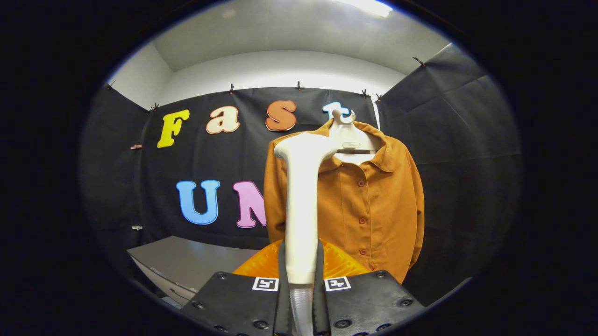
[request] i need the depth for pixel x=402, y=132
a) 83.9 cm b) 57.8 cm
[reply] a
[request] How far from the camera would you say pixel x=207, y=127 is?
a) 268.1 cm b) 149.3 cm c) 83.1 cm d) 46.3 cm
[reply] c
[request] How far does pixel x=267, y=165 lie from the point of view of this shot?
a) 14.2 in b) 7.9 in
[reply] a
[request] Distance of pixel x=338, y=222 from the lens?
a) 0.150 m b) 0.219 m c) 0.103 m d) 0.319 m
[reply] d
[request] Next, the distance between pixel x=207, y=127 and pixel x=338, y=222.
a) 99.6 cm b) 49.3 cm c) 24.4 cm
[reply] a
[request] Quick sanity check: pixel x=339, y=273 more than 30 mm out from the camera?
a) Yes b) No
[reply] a
